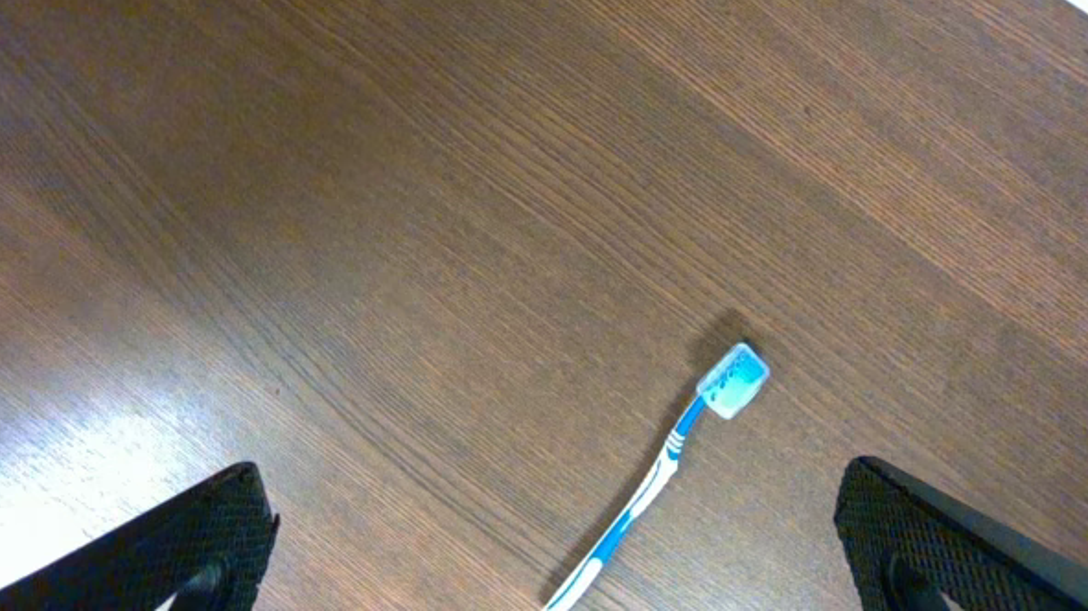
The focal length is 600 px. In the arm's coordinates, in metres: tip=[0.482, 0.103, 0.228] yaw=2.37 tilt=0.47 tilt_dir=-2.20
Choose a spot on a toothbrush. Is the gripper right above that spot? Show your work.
Toothbrush: at (729, 387)
Going straight down, the gripper lands at: (591, 345)
Gap right in the image ≈ 0.074 m
Gap up in the image ≈ -0.020 m
Image right, in the arm's axes = (cos(yaw), sin(yaw)) = (cos(2.37), sin(2.37)) = (-0.717, 0.697)
Image up, in the arm's axes = (-sin(yaw), cos(yaw)) = (-0.697, -0.717)
Move = gap right × image right + gap up × image up = 0.074 × (-0.717, 0.697) + (-0.020) × (-0.697, -0.717) = (-0.039, 0.066) m
Goal = tip + move = (0.482, 0.103) + (-0.039, 0.066) = (0.443, 0.169) m
Distance to move = √((-0.039)² + 0.066²) = 0.077 m
Lined up (within 0.02 m)? 0.077 ≥ 0.02, so no
